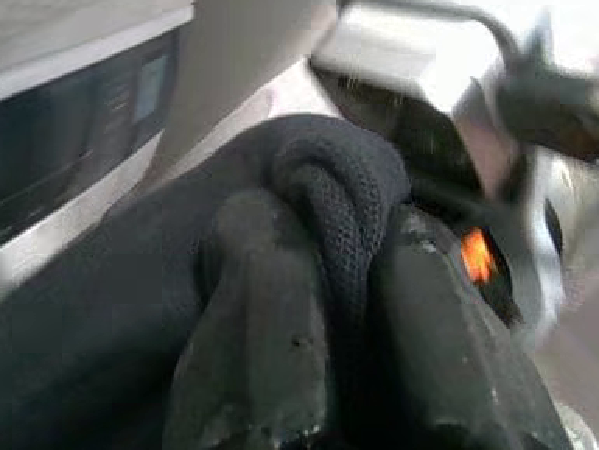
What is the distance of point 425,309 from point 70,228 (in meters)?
0.360

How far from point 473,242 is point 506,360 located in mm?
90

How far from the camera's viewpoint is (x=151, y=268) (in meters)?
0.107

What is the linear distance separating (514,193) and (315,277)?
0.091 meters

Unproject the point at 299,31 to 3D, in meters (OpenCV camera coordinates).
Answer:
(0.001, -0.149, 0.481)

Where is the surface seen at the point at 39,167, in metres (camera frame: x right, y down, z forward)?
(-0.137, -0.030, 0.328)

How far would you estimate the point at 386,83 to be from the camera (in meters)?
0.117

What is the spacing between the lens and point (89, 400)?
0.102 meters

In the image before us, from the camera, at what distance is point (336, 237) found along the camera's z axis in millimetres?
75

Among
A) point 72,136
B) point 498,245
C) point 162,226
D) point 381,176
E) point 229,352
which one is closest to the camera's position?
point 229,352

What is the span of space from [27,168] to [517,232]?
254mm

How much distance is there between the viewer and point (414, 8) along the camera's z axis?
0.121 metres

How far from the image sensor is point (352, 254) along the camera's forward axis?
0.075m

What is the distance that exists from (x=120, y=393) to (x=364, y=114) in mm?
74

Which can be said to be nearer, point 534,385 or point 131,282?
point 534,385

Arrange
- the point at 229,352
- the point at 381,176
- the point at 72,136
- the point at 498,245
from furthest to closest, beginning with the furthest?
the point at 72,136, the point at 498,245, the point at 381,176, the point at 229,352

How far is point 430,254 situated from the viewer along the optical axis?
74 millimetres

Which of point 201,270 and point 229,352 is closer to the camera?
point 229,352

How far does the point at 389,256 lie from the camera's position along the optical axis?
7.4cm

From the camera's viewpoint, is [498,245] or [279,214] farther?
[498,245]

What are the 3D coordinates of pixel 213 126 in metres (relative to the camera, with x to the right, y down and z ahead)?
(-0.070, -0.082, 0.520)

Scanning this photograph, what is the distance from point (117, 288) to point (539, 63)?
0.087 meters

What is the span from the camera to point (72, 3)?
8.13 inches
